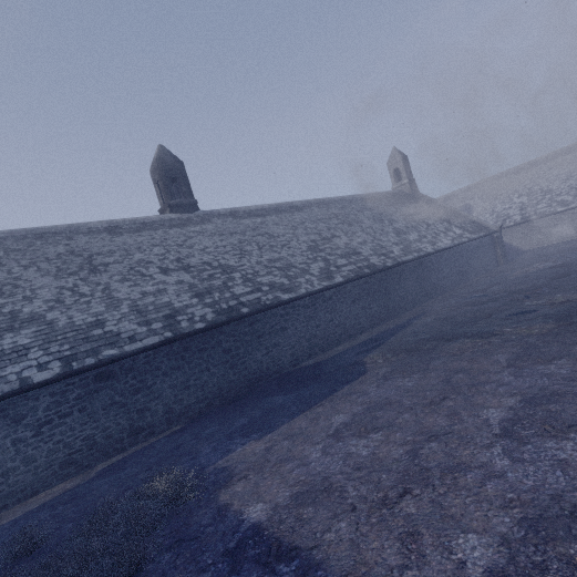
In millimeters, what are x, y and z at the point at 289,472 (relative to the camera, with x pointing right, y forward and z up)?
(25, 6626, -3546)

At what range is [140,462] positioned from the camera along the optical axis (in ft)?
31.0

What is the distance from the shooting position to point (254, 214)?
22.9 metres

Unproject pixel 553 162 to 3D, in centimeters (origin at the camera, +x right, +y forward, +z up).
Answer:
(2788, 3768, 1319)

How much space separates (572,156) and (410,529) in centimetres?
4508

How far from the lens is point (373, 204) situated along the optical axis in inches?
1142

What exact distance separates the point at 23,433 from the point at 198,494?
593 centimetres

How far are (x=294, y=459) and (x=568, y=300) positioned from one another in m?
12.0

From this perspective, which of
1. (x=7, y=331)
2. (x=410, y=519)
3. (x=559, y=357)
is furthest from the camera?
(x=7, y=331)

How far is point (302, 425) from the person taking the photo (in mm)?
8650

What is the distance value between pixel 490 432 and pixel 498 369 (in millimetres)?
3090

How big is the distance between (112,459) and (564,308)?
15434 mm

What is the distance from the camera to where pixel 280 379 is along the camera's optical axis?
13.8 metres

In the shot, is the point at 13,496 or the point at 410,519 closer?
the point at 410,519

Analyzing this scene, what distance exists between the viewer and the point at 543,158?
3882 centimetres

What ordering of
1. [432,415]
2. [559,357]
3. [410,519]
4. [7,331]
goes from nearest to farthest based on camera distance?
[410,519] → [432,415] → [559,357] → [7,331]

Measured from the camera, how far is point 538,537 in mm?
3702

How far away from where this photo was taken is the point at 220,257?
683 inches

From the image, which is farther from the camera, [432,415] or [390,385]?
[390,385]

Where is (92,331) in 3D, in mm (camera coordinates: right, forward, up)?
(-6386, 11596, -1436)

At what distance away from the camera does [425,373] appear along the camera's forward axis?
971 centimetres

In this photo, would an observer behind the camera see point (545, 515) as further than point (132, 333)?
No

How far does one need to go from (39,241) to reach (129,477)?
38.1 feet
